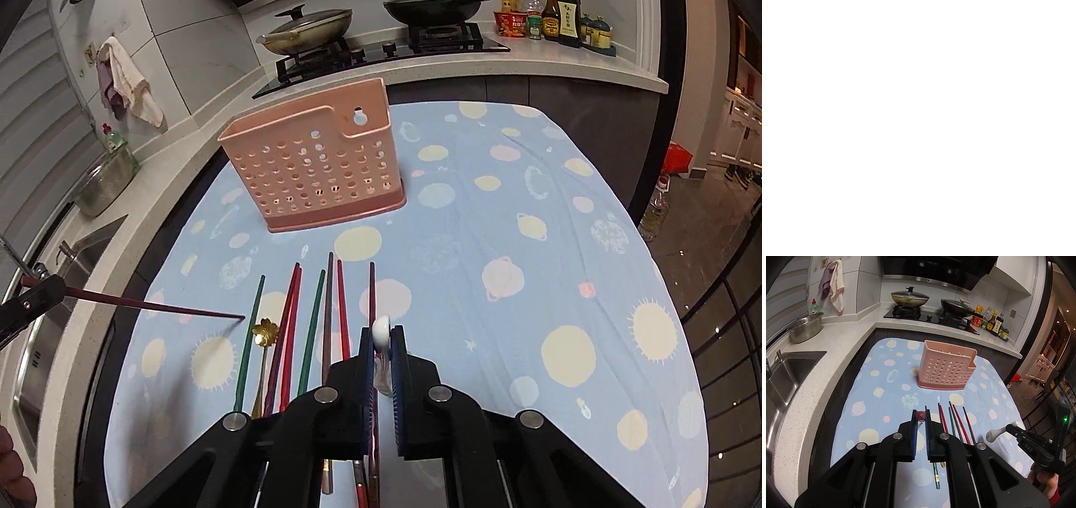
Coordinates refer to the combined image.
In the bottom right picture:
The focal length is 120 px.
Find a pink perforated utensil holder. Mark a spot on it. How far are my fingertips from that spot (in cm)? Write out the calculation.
Where the fingertips would meet: at (920, 412), depth ≈ 13.1 cm
Pink perforated utensil holder: at (946, 370), depth ≈ 35.8 cm
Forward = object depth − fingertip depth = 35.8 − 13.1 = 22.7 cm
Right of the fingertips ≈ 7.8 cm
Down from the fingertips ≈ -7.0 cm
Distance = √(forward² + right² + down²) = √(22.7² + 7.8² + (-7.0)²) = 25.0 cm
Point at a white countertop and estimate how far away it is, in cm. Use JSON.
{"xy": [843, 337], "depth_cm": 45.6}
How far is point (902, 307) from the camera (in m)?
0.87
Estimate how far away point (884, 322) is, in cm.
66.0
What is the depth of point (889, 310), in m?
0.95
